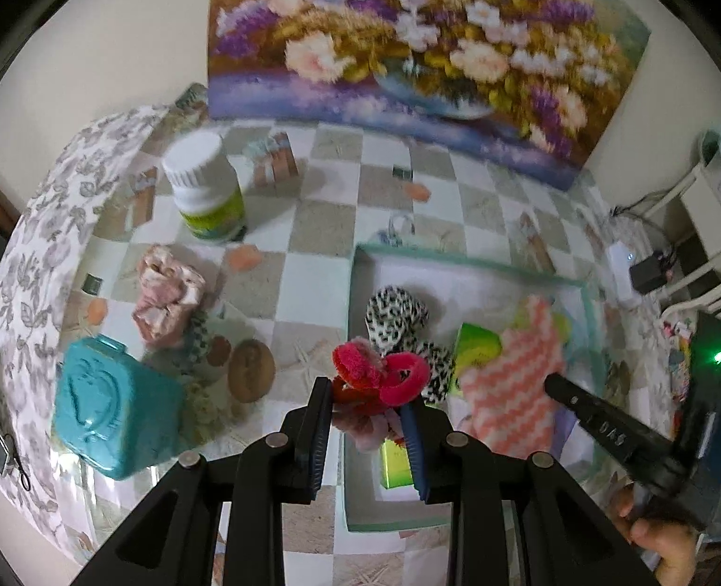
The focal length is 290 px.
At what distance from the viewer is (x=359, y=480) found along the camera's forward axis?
19.5 centimetres

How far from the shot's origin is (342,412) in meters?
0.116

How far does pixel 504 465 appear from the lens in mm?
67

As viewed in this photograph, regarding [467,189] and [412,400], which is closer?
[412,400]

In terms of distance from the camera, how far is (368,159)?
12.93 inches

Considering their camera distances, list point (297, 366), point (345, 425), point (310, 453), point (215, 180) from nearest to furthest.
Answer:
point (310, 453) < point (345, 425) < point (215, 180) < point (297, 366)

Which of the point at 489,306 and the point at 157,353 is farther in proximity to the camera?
the point at 489,306

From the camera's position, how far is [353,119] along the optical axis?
1.135 feet

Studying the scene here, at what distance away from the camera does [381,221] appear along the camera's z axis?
29.4cm

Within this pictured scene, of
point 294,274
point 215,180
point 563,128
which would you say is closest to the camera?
point 215,180

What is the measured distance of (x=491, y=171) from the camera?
1.205ft

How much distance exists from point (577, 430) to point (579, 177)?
0.488 metres

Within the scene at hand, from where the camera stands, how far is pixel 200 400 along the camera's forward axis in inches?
7.80

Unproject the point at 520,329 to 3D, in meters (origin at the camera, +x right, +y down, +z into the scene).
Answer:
(0.153, 0.033, 0.244)

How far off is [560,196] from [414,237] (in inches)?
12.71

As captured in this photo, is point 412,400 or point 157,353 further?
point 157,353

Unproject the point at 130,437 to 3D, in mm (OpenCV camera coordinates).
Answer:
(-133, 80, 111)

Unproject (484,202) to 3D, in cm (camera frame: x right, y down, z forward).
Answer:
(15.7, -11.7, 33.3)

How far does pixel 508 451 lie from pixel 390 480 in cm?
8.7

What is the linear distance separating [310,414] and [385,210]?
25.0 centimetres

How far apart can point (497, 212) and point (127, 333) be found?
43.8 cm

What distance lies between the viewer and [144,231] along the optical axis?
0.247 meters

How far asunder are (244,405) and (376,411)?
0.139 metres
